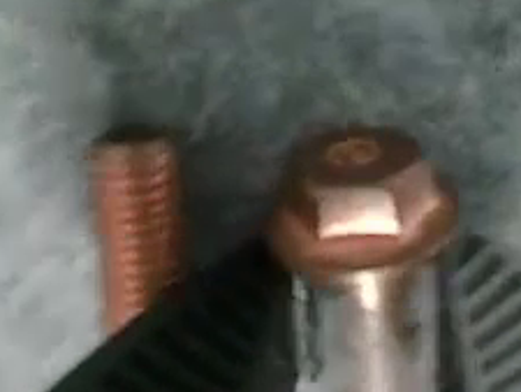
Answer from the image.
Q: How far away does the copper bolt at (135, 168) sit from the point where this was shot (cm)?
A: Roughly 9.9 cm
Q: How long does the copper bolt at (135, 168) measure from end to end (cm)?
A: Roughly 1.7 cm
